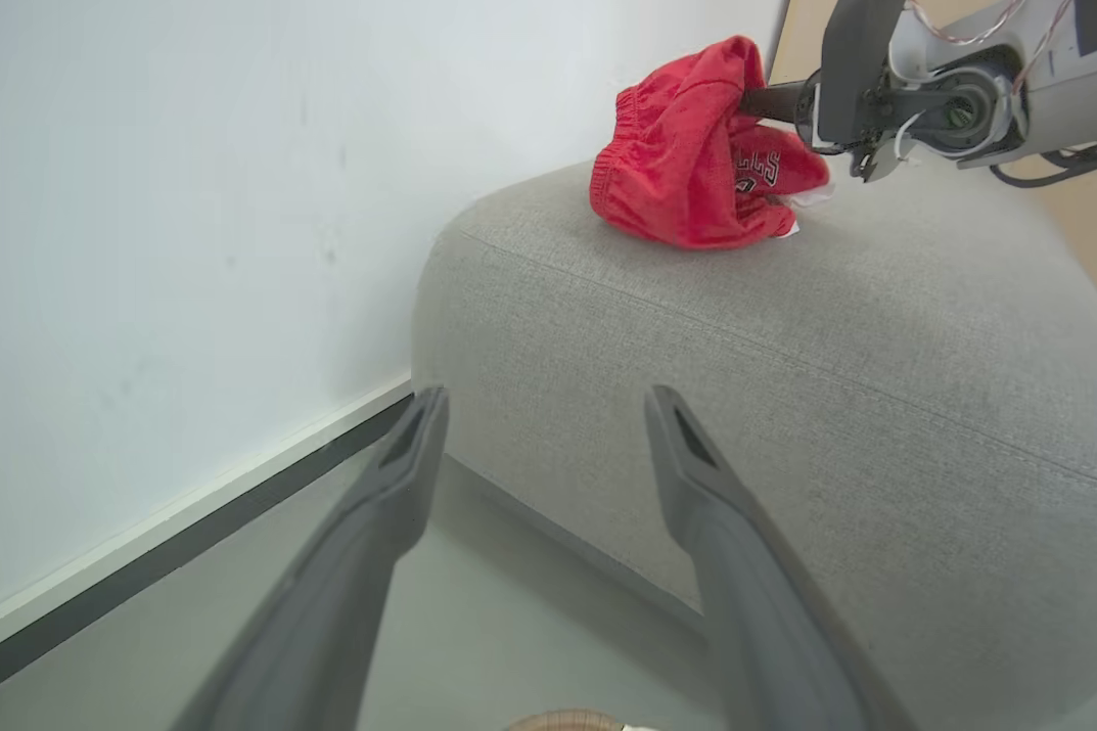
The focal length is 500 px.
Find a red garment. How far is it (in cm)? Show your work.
Position in the image: (693, 170)
Endpoints: (606, 219), (765, 125)
Size in the image = √((765 − 606)² + (219 − 125)²) = 185 px
Physical size ≈ 12.4 cm
Distance from the camera = focal length × physical size ÷ size in the image = 500 × 12.4 ÷ 185 = 33.5 cm
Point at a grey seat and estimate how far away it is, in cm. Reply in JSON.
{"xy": [889, 349], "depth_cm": 28.8}
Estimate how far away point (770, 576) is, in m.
0.076
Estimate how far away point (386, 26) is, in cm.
43.7
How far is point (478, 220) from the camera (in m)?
0.409
